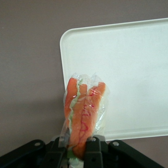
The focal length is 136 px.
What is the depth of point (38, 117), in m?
0.336
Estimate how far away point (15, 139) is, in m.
0.343
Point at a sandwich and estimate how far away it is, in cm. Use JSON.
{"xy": [83, 112], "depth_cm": 13.7}
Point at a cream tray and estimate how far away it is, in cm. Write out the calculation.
Pixel: (146, 70)
Opposite edges: (130, 22), (140, 137)
Size in pixels = √((140 − 130)² + (137 − 22)²) = 115 px
Physical size ≈ 27.2 cm
Depth = focal length × physical size ÷ size in pixels = 136 × 27.2 ÷ 115 = 32.2 cm
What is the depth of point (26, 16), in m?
0.315
